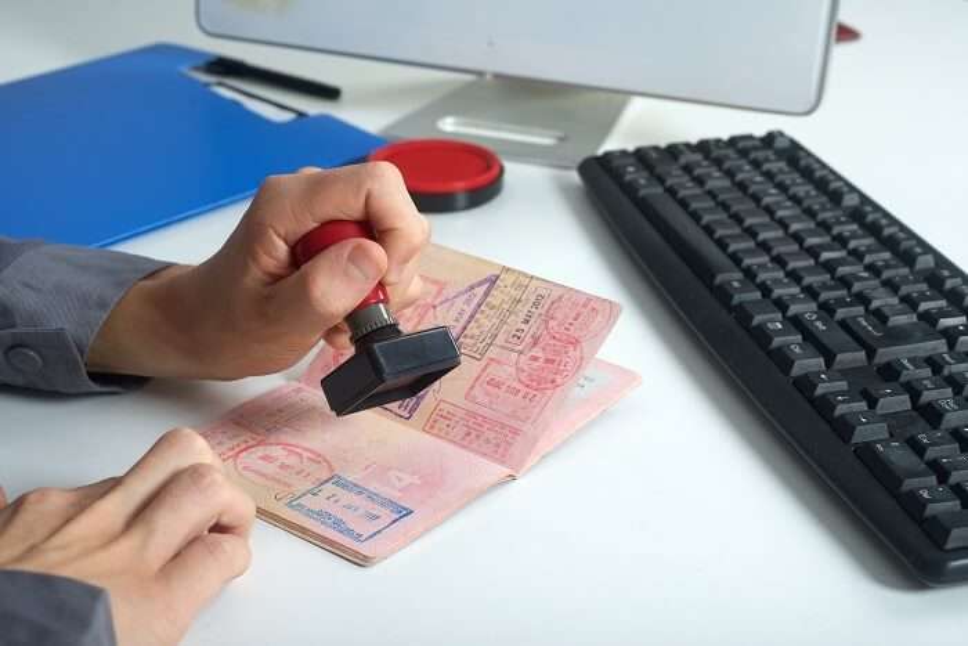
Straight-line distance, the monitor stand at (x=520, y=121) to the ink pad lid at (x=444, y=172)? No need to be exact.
5 inches.

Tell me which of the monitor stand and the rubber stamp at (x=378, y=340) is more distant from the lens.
The monitor stand.

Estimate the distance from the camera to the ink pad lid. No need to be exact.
44 inches.

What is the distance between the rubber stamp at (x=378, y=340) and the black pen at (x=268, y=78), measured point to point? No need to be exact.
21 inches.

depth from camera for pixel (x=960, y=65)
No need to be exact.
54 inches.

